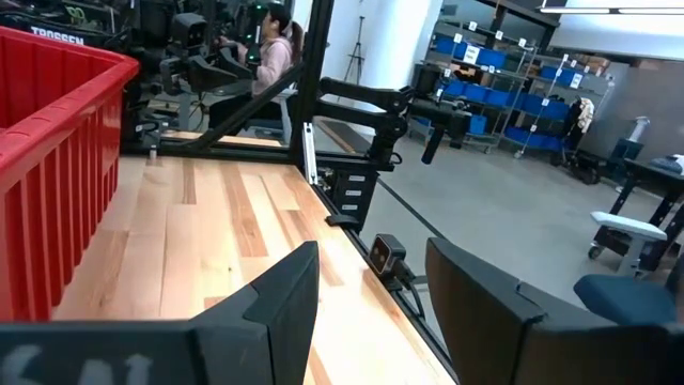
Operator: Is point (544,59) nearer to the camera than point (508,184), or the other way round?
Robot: point (508,184)
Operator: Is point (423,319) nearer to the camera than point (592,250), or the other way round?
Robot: point (423,319)
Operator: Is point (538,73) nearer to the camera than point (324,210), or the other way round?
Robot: point (324,210)
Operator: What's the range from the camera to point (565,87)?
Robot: roughly 572 centimeters
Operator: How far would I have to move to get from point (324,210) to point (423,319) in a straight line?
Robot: roughly 30 centimeters
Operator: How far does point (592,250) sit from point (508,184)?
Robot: roughly 167 centimeters
